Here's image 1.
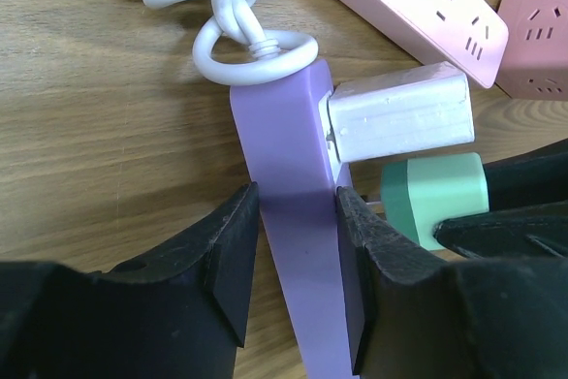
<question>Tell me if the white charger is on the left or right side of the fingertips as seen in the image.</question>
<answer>Right</answer>
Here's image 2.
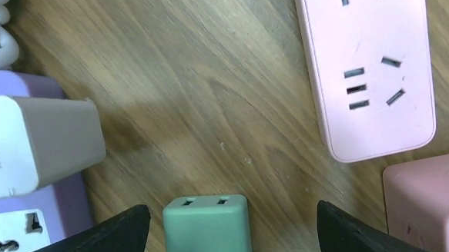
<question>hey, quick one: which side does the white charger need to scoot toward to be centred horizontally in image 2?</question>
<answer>Right</answer>
